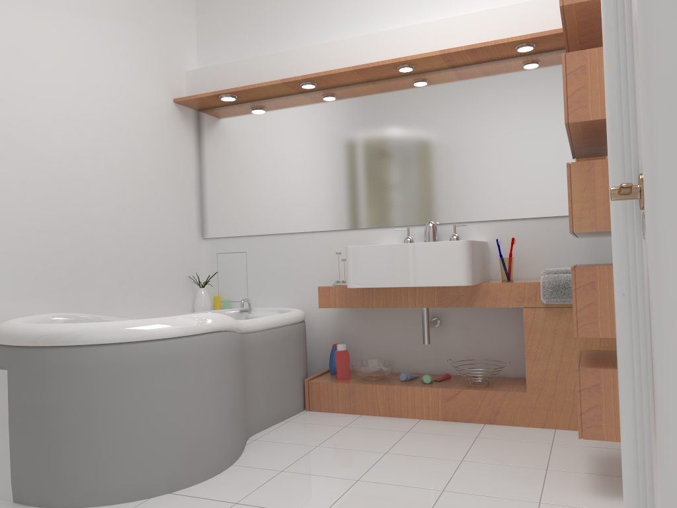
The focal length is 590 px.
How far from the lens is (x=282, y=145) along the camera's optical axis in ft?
12.5

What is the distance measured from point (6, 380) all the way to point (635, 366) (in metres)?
2.11

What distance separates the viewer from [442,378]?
127 inches

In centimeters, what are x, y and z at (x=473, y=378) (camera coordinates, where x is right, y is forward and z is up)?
(70, 303, -64)

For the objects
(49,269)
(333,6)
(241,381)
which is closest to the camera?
(241,381)

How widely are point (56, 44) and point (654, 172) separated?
324 centimetres

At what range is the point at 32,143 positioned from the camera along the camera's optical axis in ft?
9.32

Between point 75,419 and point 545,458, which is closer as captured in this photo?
point 75,419

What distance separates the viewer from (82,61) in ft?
10.3

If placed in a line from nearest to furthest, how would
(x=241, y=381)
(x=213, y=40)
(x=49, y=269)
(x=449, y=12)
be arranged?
(x=241, y=381) → (x=49, y=269) → (x=449, y=12) → (x=213, y=40)

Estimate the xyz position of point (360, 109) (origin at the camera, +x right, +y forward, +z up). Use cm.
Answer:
(14, 358, 88)

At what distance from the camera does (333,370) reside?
350 cm

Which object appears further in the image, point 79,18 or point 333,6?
point 333,6

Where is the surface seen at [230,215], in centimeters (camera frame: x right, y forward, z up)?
(-73, 396, 26)

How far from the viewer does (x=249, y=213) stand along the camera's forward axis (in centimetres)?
390

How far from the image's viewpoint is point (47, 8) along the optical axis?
116 inches

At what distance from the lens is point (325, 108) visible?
3.68 meters

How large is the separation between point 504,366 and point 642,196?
212 cm

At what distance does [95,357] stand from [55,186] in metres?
1.23

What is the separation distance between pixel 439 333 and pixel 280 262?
3.70 ft

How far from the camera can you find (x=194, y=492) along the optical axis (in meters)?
2.20

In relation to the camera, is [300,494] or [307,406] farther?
[307,406]

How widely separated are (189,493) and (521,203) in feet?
7.22
